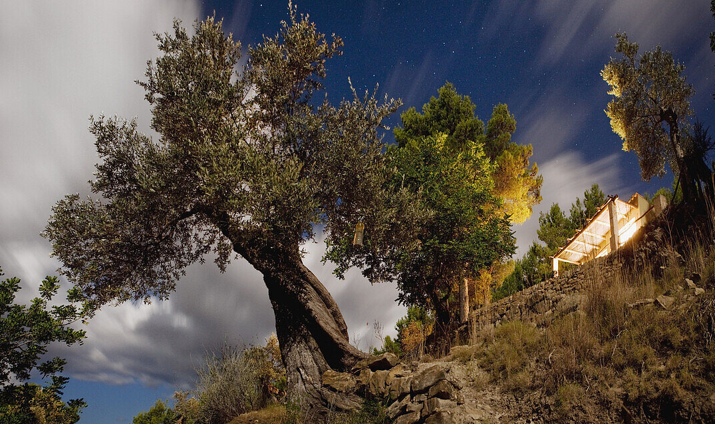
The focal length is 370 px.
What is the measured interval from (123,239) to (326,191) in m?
5.58

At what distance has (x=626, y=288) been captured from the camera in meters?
8.22

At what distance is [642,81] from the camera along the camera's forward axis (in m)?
18.6

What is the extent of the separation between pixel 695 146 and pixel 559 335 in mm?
12397

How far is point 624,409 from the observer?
5.87m

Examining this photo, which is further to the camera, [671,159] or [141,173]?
[671,159]

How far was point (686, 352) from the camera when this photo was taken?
6.18 m

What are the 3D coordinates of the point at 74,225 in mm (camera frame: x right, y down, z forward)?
(-7279, 342, 9591)

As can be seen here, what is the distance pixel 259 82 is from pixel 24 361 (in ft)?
28.6

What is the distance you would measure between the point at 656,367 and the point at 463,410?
11.0ft

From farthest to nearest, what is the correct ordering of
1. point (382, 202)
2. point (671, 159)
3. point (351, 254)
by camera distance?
1. point (671, 159)
2. point (351, 254)
3. point (382, 202)

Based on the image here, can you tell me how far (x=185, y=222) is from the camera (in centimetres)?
1199

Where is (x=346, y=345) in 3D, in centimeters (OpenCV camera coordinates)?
(-29, 364, 1026)

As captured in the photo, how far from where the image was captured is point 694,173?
14.3 metres

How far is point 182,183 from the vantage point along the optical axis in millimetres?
9946

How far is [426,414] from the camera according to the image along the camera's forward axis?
720 cm

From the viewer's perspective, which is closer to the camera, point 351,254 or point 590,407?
point 590,407

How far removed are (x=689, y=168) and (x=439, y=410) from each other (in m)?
14.8

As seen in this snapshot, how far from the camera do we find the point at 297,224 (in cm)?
958

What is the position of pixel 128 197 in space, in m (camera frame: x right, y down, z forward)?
(-6.31, -0.40, 10.27)

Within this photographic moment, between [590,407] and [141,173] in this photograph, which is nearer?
[590,407]

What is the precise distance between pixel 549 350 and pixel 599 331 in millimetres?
1040

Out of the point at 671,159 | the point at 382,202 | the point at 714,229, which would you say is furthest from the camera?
the point at 671,159
